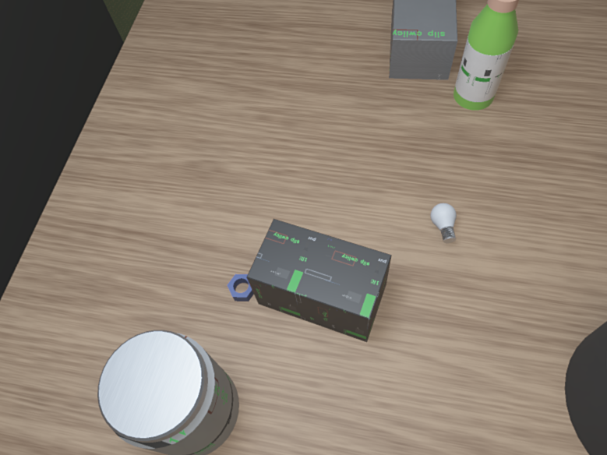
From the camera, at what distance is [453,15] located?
629mm

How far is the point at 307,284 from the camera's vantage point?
46.8 centimetres

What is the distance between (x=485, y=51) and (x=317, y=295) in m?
0.328

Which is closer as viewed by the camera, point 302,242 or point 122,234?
point 302,242

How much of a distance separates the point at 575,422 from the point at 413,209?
258 millimetres

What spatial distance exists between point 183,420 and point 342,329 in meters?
0.189

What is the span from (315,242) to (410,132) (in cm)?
22.9

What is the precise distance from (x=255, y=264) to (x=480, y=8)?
1.681 feet

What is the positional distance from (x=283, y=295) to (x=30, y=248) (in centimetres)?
32.0

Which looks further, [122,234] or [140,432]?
[122,234]

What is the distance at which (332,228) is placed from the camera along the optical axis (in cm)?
57.8

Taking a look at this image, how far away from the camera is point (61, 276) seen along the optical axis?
0.575 meters

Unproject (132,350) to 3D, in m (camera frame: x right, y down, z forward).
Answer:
(-0.132, 0.095, 0.395)

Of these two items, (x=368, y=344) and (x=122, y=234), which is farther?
(x=122, y=234)

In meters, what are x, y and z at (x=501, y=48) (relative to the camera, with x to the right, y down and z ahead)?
(0.213, -0.192, 0.554)

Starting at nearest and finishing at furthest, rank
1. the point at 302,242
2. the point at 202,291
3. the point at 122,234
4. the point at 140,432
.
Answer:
the point at 140,432 < the point at 302,242 < the point at 202,291 < the point at 122,234

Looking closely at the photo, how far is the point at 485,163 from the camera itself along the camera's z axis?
604 millimetres

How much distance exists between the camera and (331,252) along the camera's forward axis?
1.580 feet

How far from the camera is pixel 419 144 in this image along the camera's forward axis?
62.3 cm

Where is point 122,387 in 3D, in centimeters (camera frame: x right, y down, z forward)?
(-13.5, 11.9, 38.3)

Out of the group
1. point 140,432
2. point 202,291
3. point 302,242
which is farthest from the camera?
point 202,291

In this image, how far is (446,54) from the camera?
0.629 meters

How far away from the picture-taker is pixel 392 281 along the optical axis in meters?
0.544
